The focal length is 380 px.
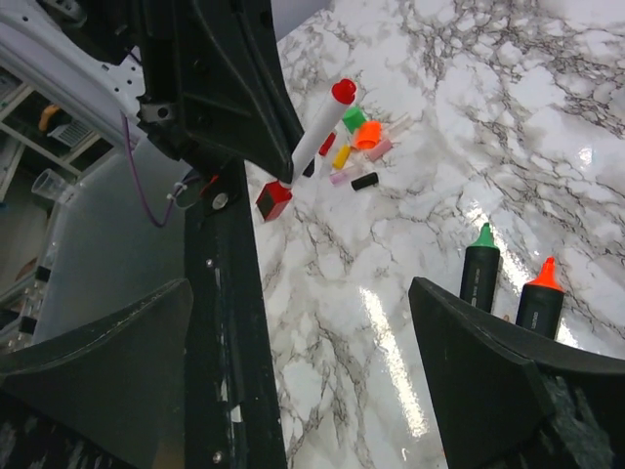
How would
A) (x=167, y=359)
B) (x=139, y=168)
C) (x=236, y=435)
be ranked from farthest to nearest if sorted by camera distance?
(x=139, y=168)
(x=236, y=435)
(x=167, y=359)

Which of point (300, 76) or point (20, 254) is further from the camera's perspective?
point (20, 254)

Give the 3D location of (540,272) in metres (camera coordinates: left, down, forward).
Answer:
(-0.180, 0.028, 0.303)

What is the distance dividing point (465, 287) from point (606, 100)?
21.6 centimetres

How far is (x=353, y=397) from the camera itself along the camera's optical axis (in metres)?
0.336

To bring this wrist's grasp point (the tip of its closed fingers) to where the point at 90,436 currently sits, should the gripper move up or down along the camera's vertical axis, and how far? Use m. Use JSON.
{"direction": "down", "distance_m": 0.024}

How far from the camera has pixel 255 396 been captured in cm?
39.0

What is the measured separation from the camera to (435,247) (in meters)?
0.362

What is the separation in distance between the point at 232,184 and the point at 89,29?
31.0 cm

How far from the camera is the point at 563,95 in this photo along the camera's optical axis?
14.35 inches

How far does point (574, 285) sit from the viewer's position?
0.941 feet

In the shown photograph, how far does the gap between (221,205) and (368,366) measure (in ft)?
1.095

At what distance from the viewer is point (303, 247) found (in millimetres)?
451

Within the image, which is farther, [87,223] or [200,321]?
[87,223]

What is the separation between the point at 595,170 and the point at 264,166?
0.289 metres

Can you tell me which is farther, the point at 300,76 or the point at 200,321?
the point at 300,76

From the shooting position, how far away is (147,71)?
20.6 centimetres

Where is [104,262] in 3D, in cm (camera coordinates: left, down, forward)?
(38.0, 4.6, 68.6)

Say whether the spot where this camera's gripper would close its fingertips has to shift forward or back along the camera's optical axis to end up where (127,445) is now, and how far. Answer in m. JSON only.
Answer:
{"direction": "back", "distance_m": 0.051}

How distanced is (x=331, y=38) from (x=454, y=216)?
42.5cm

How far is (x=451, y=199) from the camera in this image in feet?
1.235

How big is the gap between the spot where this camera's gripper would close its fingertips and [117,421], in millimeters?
75

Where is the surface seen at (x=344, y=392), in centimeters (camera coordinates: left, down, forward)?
(-2.6, 13.9, 34.3)

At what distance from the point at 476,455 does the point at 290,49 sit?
72.6 cm

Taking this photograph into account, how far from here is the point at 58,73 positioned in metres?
0.648

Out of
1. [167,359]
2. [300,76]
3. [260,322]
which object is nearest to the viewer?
[167,359]

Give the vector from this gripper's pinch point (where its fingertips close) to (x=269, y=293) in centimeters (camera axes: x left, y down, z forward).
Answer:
(4.7, 4.6, 29.7)
